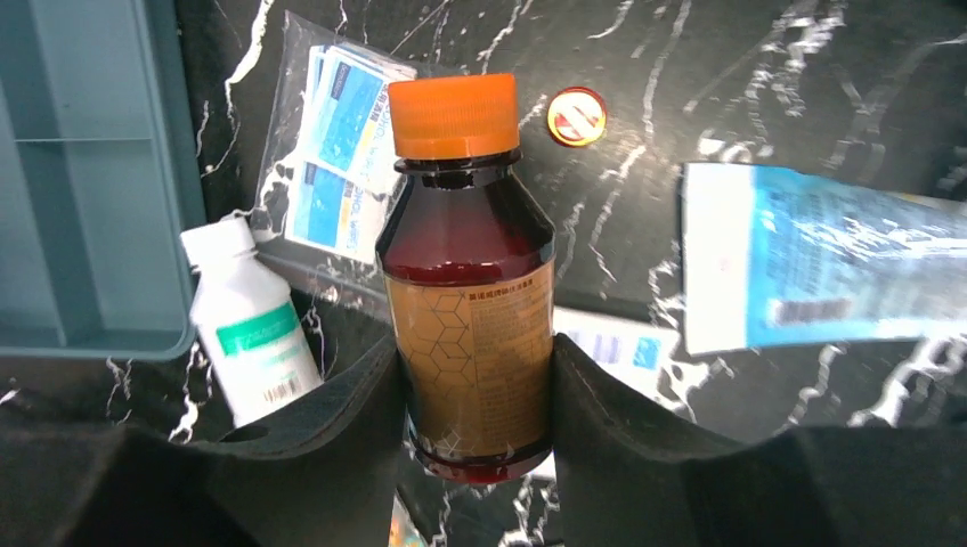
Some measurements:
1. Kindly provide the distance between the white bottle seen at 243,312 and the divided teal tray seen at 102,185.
Around 117 mm, point to point.
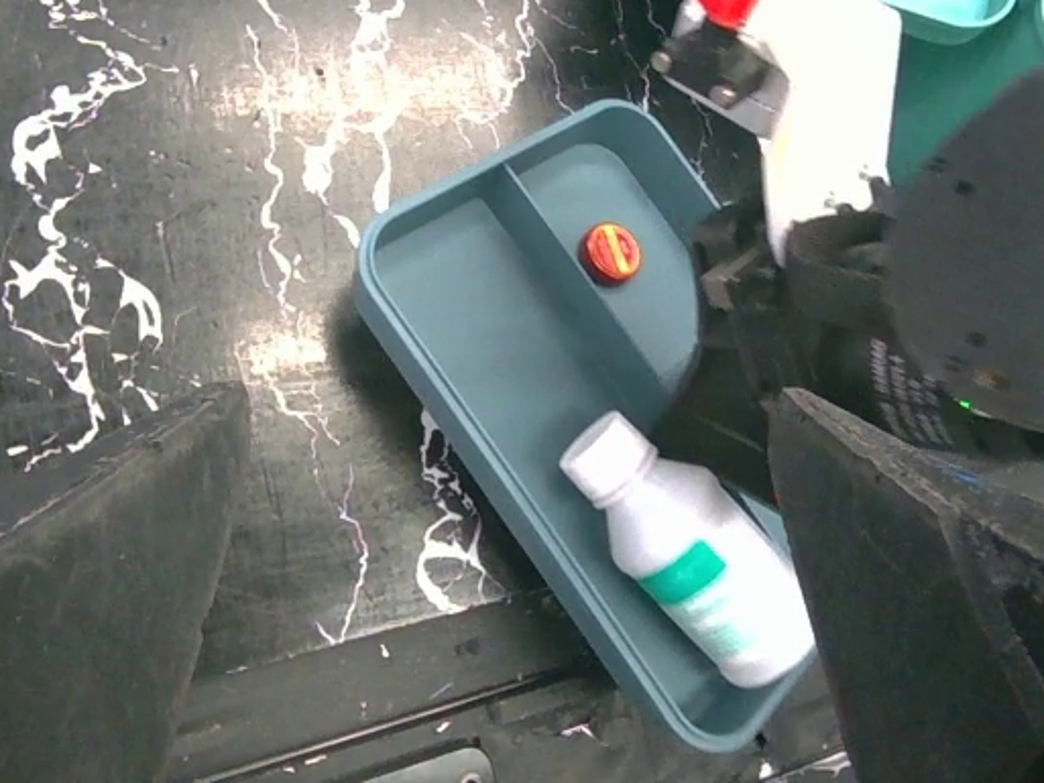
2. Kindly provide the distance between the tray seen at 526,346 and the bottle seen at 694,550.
Around 103 mm, point to point.
